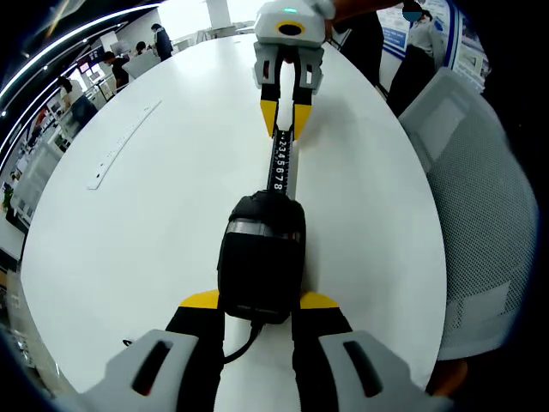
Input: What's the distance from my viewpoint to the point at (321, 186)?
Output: approx. 20.0 cm
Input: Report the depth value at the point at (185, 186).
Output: approx. 21.2 cm
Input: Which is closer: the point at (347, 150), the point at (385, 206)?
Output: the point at (385, 206)
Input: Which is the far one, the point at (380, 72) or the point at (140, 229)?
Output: the point at (380, 72)
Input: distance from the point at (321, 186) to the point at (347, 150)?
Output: approx. 8.0 cm
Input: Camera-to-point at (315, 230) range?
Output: approx. 17.6 cm
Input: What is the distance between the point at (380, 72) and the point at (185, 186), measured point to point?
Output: approx. 344.0 cm
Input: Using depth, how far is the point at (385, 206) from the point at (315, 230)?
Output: approx. 9.6 cm
